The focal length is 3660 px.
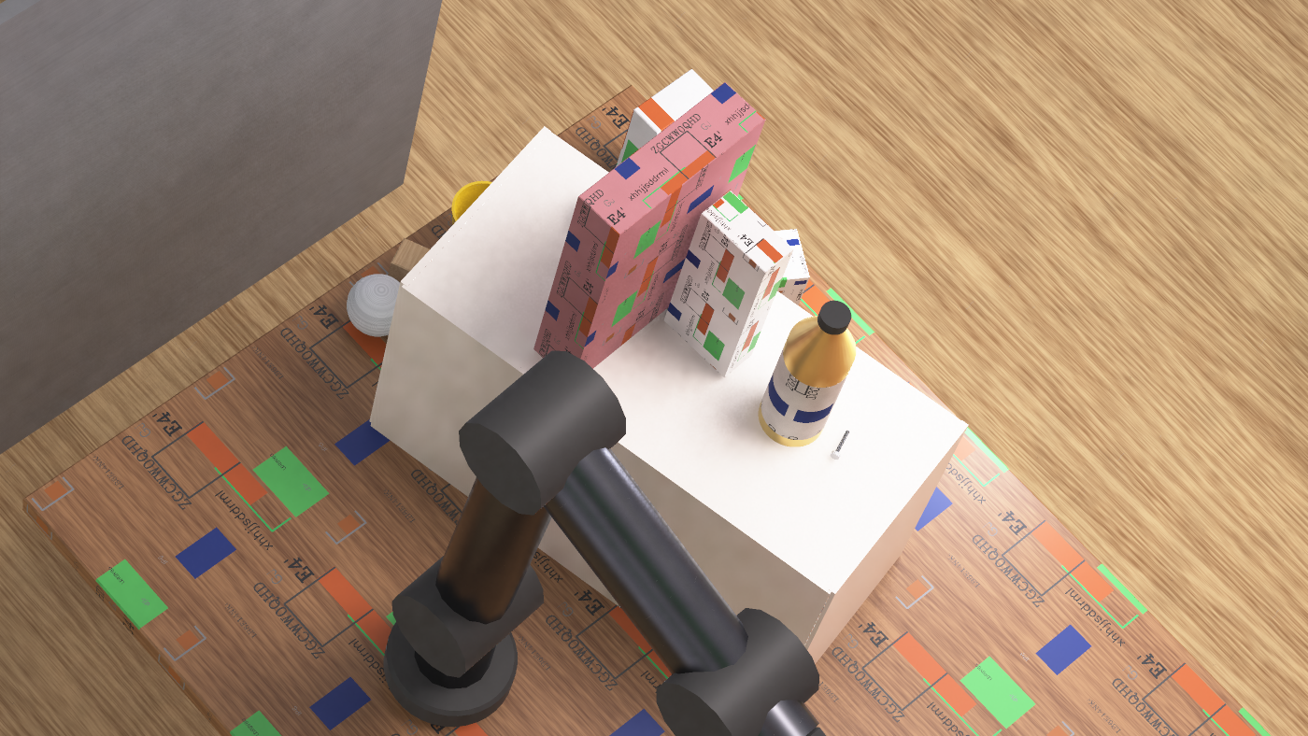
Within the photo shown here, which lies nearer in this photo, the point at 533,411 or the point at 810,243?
the point at 533,411

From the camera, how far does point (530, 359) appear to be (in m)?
3.584

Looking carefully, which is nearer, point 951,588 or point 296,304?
point 951,588

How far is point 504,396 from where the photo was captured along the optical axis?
323.1 cm

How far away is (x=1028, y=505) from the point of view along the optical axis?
3.940 metres

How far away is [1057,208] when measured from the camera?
16.039ft

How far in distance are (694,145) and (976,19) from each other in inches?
66.91

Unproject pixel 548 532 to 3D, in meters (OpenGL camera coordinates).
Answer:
(-0.108, -0.170, -3.776)

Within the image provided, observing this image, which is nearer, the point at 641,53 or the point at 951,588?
the point at 951,588

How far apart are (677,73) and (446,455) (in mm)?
1224

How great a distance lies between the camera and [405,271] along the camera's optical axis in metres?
3.913

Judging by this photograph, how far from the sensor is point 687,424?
3578mm

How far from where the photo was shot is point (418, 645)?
3603 millimetres

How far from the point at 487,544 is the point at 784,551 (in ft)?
1.028

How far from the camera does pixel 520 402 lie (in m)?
3.214

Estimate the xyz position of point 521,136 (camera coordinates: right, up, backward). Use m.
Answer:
(-0.173, 0.303, -4.798)

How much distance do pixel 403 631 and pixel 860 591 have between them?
18.72 inches
